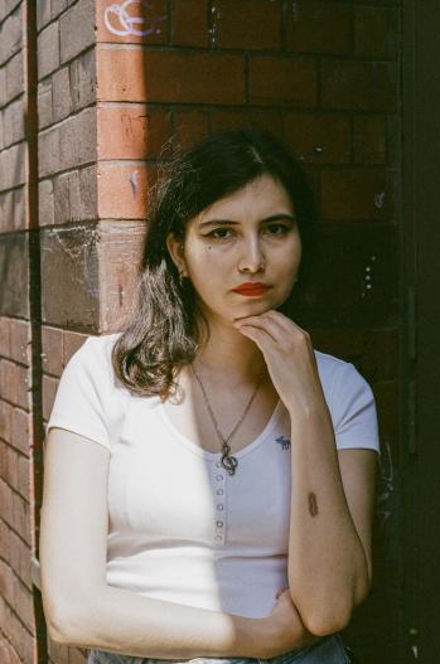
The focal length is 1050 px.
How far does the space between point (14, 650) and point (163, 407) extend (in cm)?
193

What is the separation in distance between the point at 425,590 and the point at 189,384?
96 cm

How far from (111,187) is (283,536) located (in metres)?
0.98

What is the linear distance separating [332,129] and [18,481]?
1.58 metres

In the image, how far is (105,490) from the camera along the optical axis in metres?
1.95

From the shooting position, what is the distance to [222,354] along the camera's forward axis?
2166mm

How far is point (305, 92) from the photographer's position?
2.68m

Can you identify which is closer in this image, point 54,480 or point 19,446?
point 54,480

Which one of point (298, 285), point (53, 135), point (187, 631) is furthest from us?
point (53, 135)

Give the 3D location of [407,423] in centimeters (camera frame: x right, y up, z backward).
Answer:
(48, -24, -269)

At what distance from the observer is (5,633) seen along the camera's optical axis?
12.3ft

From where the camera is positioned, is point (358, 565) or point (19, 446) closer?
point (358, 565)

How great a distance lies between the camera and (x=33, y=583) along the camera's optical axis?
10.7 feet

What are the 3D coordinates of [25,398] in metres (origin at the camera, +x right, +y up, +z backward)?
(-0.61, -0.21, -3.30)

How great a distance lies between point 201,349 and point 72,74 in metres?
0.95

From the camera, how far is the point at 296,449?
76.1 inches

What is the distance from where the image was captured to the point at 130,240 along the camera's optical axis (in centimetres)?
253

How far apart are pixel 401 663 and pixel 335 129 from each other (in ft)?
4.63

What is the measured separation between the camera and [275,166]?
2.12 metres

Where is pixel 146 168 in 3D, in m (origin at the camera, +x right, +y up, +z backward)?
(-0.18, 0.39, -2.52)

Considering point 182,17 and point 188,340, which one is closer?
point 188,340

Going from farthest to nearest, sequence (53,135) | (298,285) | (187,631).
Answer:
(53,135) → (298,285) → (187,631)

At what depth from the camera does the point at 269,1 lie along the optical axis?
2.65 metres
